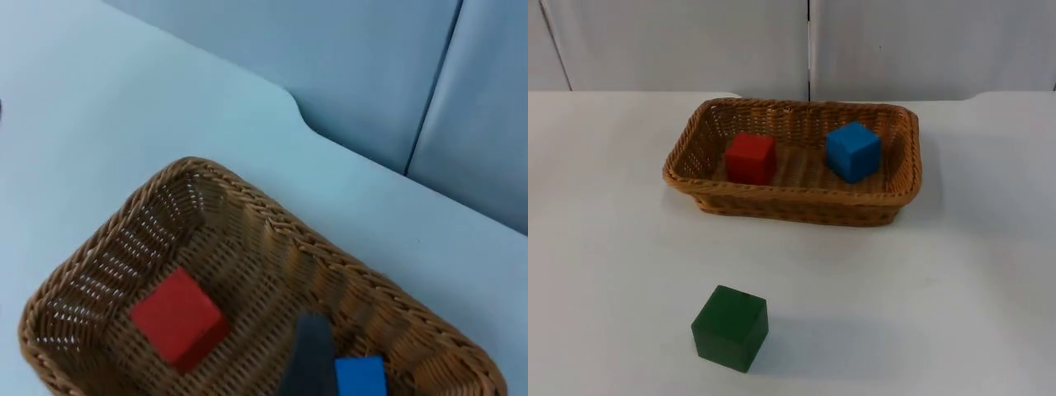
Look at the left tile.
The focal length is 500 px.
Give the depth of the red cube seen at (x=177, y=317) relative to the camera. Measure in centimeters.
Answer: 34.8 cm
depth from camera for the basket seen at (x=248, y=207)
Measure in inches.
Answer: 15.1 in
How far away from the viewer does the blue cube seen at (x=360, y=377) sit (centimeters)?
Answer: 31.7 cm
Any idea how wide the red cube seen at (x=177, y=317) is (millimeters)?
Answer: 49 mm
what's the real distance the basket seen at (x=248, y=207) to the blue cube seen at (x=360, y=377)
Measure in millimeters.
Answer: 145 mm
